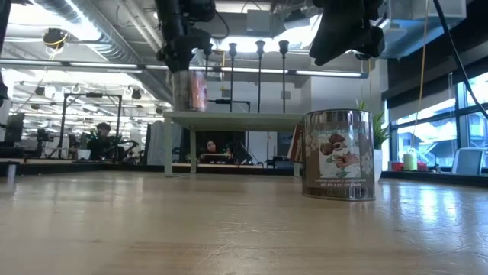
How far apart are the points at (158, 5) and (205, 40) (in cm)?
12.1
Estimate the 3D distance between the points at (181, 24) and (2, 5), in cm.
29.6
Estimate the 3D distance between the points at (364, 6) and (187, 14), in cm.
42.3
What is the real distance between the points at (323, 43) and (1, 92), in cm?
51.2
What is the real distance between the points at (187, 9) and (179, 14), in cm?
3.5
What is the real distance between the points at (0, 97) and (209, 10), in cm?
43.7
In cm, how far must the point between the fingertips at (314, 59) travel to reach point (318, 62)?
0.9
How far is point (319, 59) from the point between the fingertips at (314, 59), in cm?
1.1
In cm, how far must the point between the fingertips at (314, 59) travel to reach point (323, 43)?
2.6
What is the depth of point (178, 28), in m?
0.547
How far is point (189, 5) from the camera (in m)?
0.566
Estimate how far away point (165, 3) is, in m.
0.531
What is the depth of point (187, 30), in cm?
56.0
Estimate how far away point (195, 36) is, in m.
0.505
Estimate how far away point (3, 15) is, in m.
0.411
